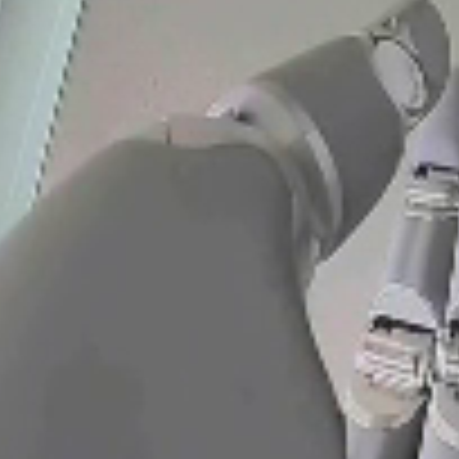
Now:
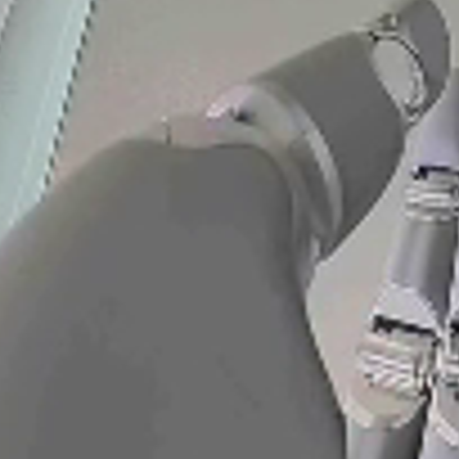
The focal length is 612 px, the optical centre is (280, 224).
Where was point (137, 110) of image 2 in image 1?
[133, 90]
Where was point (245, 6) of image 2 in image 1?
out of view
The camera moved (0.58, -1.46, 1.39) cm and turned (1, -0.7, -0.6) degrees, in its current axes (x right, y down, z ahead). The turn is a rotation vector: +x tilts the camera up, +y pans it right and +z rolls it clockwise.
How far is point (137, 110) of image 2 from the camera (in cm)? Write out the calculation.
Same point in image 1: (133, 90)
Lens distortion: too large to triangulate
Depth: about 116.2 cm
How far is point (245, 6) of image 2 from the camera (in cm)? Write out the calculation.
Same point in image 1: out of view, so can't triangulate
Depth: about 115.0 cm
